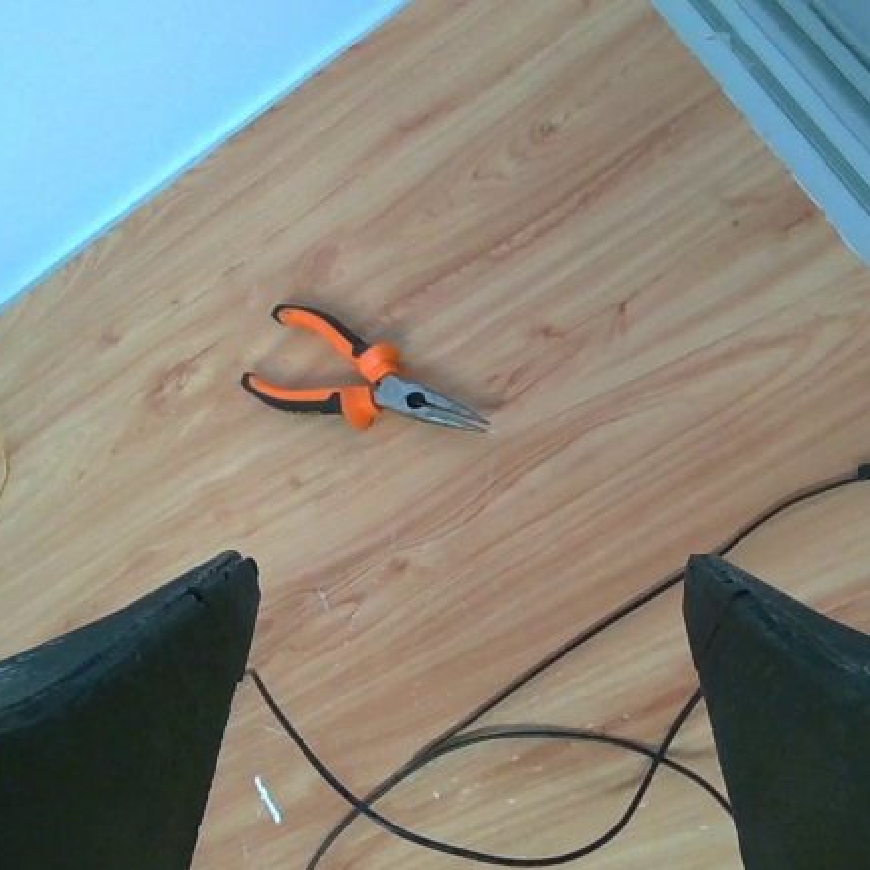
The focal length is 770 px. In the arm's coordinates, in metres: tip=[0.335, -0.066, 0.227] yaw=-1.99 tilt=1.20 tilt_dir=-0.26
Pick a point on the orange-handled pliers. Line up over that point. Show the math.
Orange-handled pliers: at (388, 390)
Spot straight below the gripper: (641, 648)
Gap right in the picture ≈ -0.119 m
Gap up in the picture ≈ 0.133 m
Picture right, in the arm's axes = (cos(yaw), sin(yaw)) = (cos(-1.99), sin(-1.99)) = (-0.407, -0.913)
Picture up, in the arm's axes = (-sin(yaw), cos(yaw)) = (0.913, -0.407)
Move = gap right * picture right + gap up * picture up = -0.119 * (-0.407, -0.913) + 0.133 * (0.913, -0.407) = (0.170, 0.055) m
Target = tip + move = (0.335, -0.066) + (0.170, 0.055) = (0.505, -0.011) m
Length of the move = sqrt(0.170^2 + 0.055^2) = 0.179 m
Lined up before moving (within 0.02 m)? 0.179 >= 0.02, so no
